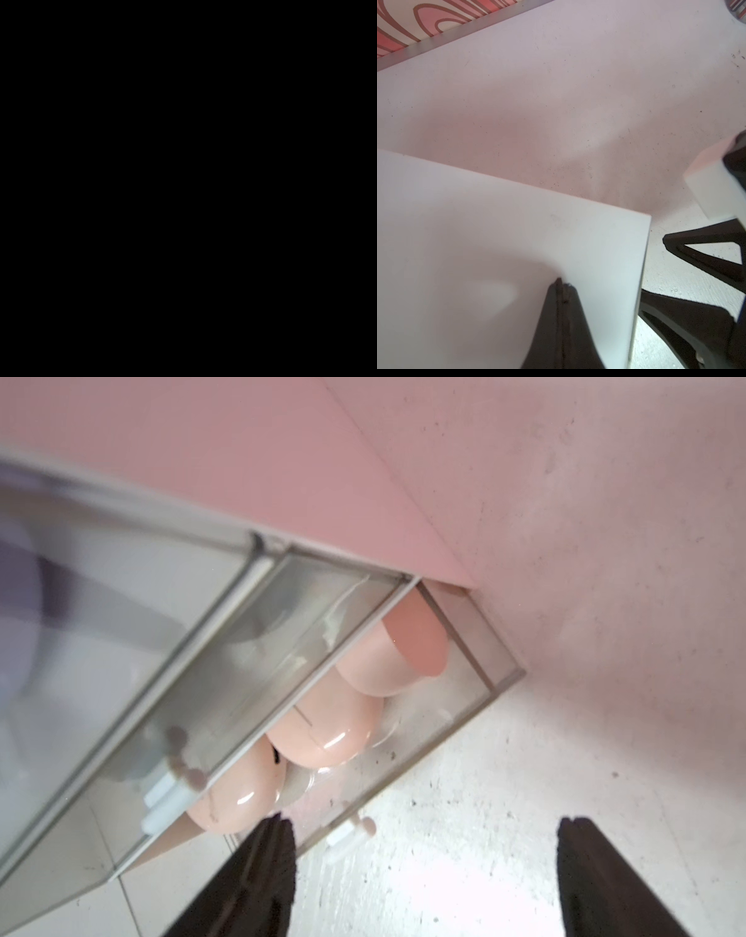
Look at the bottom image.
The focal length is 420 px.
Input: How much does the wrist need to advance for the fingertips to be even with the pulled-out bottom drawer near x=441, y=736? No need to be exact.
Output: Around 5 centimetres
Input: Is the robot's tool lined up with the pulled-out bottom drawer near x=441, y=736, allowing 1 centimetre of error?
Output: No
